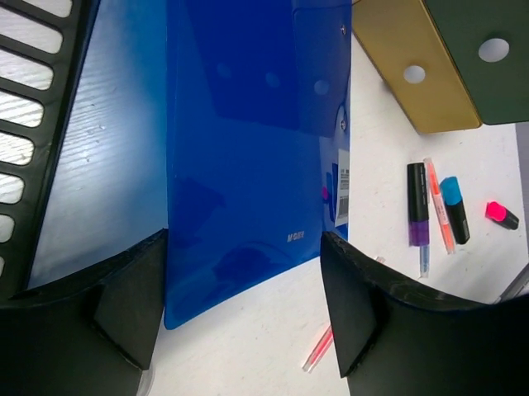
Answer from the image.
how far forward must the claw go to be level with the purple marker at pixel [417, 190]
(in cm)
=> Roughly 18.5 cm.
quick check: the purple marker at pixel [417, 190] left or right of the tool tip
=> I'm going with right.
